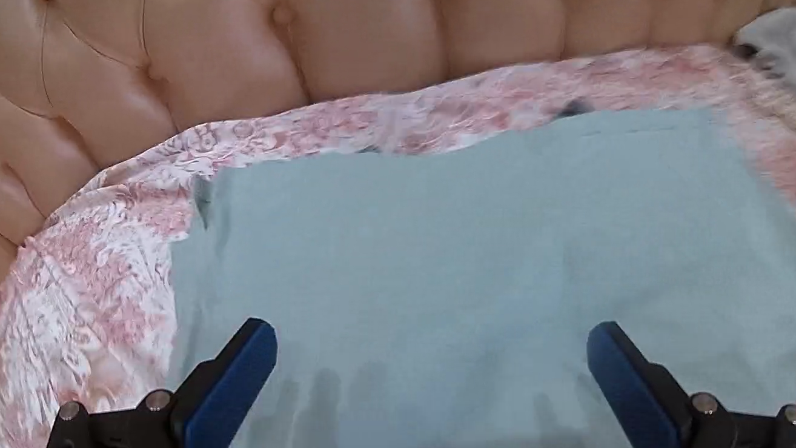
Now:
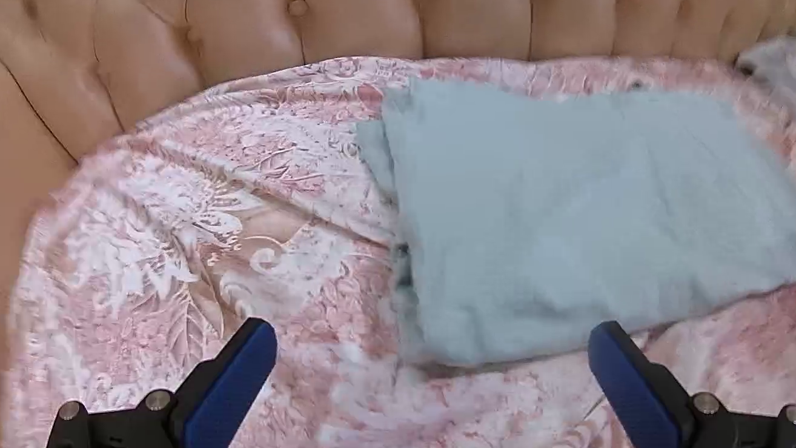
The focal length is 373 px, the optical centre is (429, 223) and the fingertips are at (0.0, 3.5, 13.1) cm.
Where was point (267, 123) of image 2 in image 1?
[118, 233]
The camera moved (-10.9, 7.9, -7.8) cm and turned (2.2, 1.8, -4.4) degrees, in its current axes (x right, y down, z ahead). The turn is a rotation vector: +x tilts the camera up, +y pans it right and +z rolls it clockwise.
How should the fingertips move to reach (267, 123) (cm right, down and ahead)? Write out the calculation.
In image 1: (118, 233)
Lens distortion: too large to triangulate
Estimated depth ≈ 27.9 cm
Right of the camera ≈ -13.4 cm
Down from the camera ≈ -8.2 cm
From the fingertips = (right, down, depth) − fingertips = (-13.4, -8.2, 27.9) − (0.0, 3.5, 13.1) = (-13.4, -11.7, 14.8) cm
Between the fingers? no
